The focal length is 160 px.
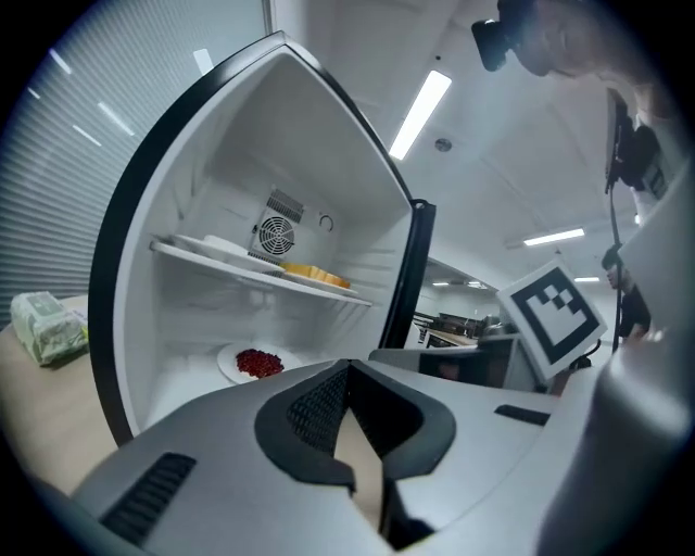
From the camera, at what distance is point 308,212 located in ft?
1.27

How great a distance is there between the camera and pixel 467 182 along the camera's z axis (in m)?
2.39

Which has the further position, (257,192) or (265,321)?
(265,321)

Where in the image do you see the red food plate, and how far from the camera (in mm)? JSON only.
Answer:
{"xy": [253, 362], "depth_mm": 250}

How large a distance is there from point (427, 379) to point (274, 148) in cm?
38.0

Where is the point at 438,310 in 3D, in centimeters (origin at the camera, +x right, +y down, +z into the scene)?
(272.1, 89.1, 450.3)

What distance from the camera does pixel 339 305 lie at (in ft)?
1.34

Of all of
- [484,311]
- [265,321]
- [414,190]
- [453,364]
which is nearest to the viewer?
[453,364]

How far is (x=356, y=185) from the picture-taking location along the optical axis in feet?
1.02

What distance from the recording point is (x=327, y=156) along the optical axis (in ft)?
0.81

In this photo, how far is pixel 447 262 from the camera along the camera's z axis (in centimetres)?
323.0

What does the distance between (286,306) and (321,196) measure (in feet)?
0.95

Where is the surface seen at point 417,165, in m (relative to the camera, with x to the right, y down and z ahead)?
(1.238, -2.023, 2.415)

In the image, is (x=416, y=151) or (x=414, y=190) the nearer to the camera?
(x=416, y=151)

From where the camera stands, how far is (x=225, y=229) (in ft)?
0.83

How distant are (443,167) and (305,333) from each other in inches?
133.09

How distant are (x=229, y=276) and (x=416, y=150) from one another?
3.22 meters

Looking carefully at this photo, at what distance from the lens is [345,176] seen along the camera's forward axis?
0.956 feet
